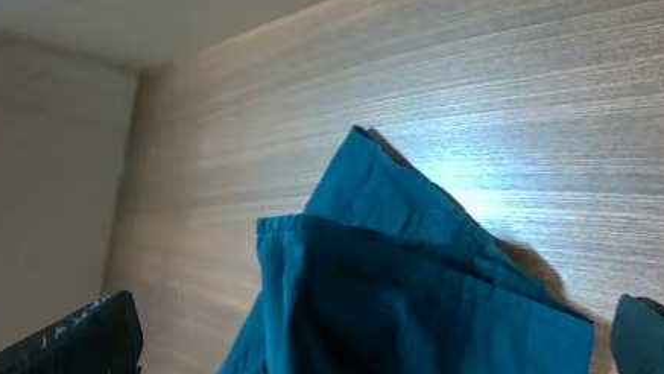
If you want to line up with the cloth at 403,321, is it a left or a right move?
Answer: Right
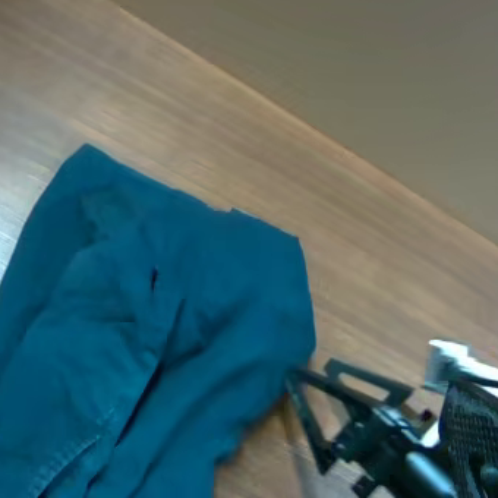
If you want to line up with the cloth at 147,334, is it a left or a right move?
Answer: Left
